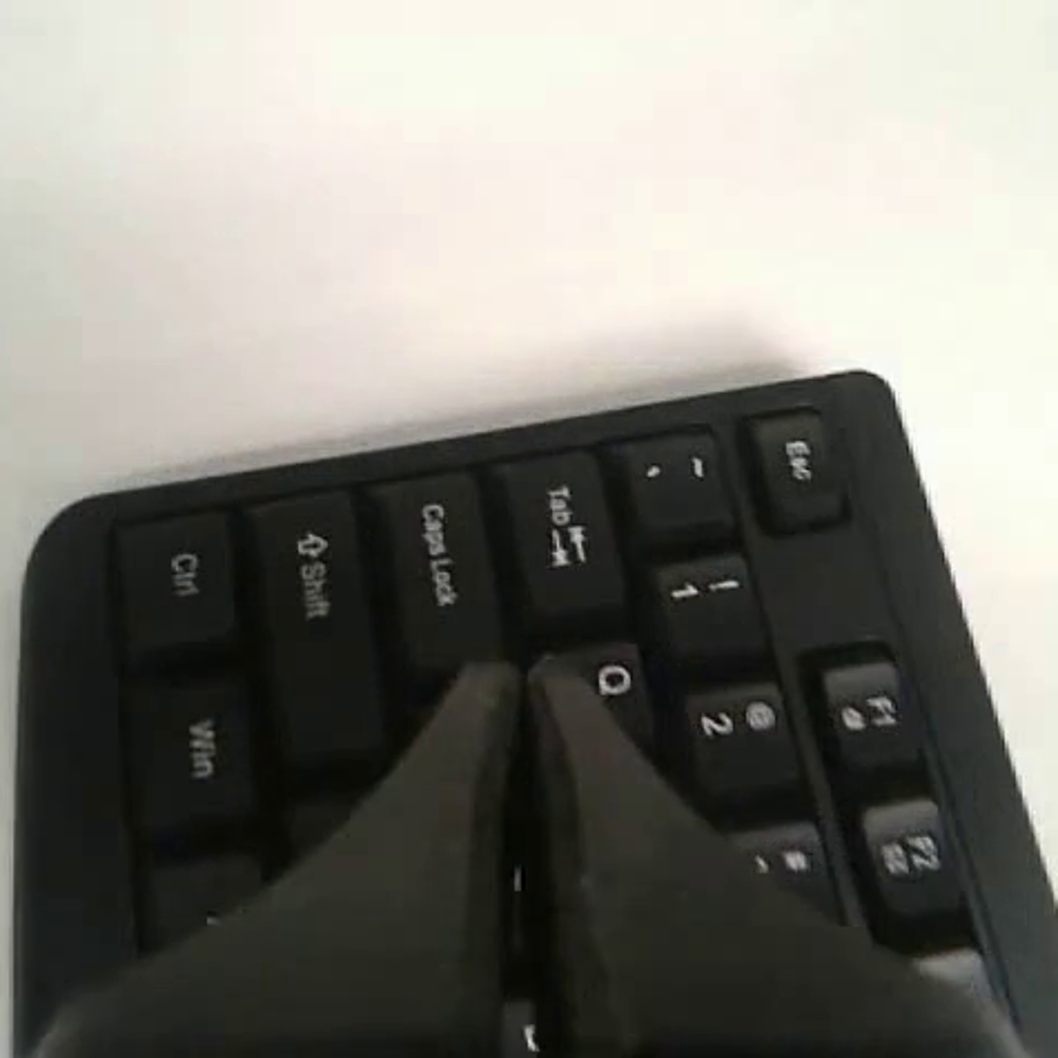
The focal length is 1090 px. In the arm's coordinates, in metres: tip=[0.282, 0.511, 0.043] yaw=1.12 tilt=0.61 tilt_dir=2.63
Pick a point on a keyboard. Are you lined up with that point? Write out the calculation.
Keyboard: pixel (312, 578)
Where the gripper would land, going straight down: (496, 791)
Error right in the picture ≈ -0.030 m
Error up in the picture ≈ 0.031 m
Picture right, in the arm's axes = (cos(yaw), sin(yaw)) = (cos(1.12), sin(1.12)) = (0.436, 0.900)
Picture up, in the arm's axes = (-sin(yaw), cos(yaw)) = (-0.900, 0.436)
Move = error right × picture right + error up × picture up = -0.030 × (0.436, 0.900) + 0.031 × (-0.900, 0.436) = (-0.041, -0.013) m
Goal = tip + move = (0.282, 0.511) + (-0.041, -0.013) = (0.241, 0.498) m
Length of the move = √((-0.041)² + (-0.013)²) = 0.043 m
Lined up (within 0.02 m)? 0.043 ≥ 0.02, so no
